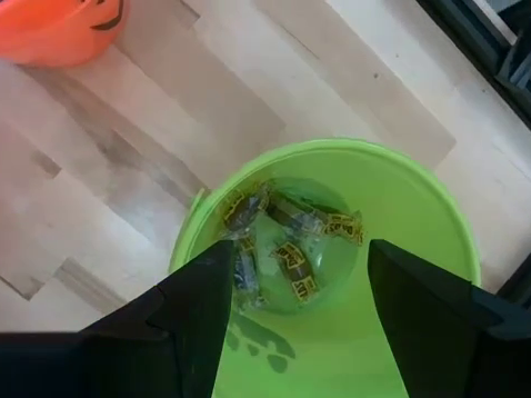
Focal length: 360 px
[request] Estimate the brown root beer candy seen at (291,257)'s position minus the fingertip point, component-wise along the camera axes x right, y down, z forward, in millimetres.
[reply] (1, 24, 158)
